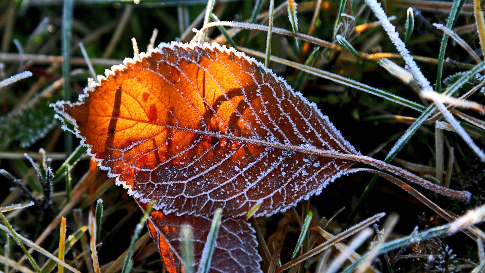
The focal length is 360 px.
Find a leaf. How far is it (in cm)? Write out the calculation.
Pixel: (205, 132)
Opposite edges: (57, 103), (350, 164)
Apparent span = sqrt((350 - 57)^2 + (164 - 103)^2) = 299 px
True span ≈ 6.4 cm
Depth = focal length * true span / apparent span = 360 * 6.4 / 299 = 7.7 cm
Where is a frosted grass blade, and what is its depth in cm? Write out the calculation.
Pixel: (302, 234)
Opposite edges: (292, 259), (311, 211)
Apparent span = sqrt((311 - 292)^2 + (259 - 211)^2) = 52 px
True span ≈ 1.1 cm
Depth = focal length * true span / apparent span = 360 * 1.1 / 52 = 7.6 cm
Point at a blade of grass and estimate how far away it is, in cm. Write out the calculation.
Pixel: (341, 80)
Opposite edges: (240, 47), (425, 108)
Apparent span = sqrt((425 - 240)^2 + (108 - 47)^2) = 195 px
True span ≈ 4.6 cm
Depth = focal length * true span / apparent span = 360 * 4.6 / 195 = 8.5 cm
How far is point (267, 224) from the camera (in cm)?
9.3
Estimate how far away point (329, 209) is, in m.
0.09
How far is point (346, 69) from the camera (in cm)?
10.5
